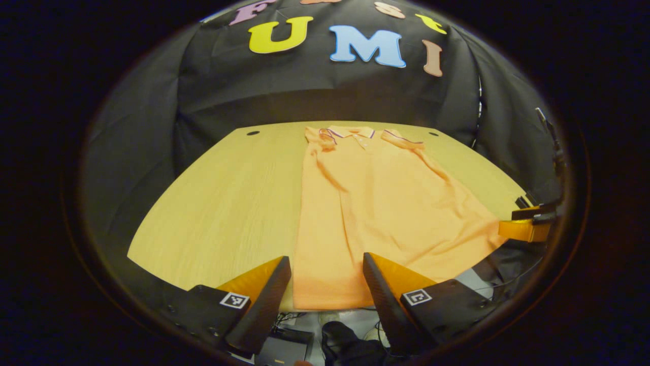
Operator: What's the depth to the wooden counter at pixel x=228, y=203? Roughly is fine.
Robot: Around 0.25 m.
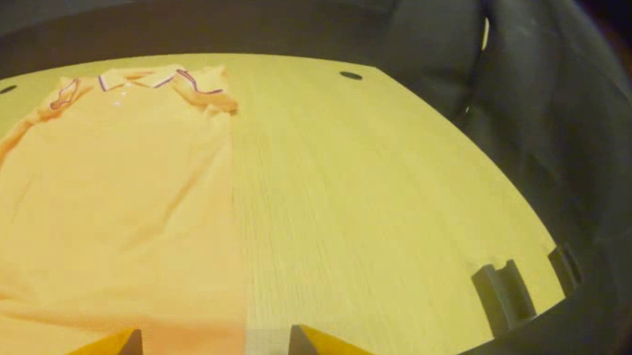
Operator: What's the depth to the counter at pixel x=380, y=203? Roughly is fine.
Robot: Around 0.30 m.
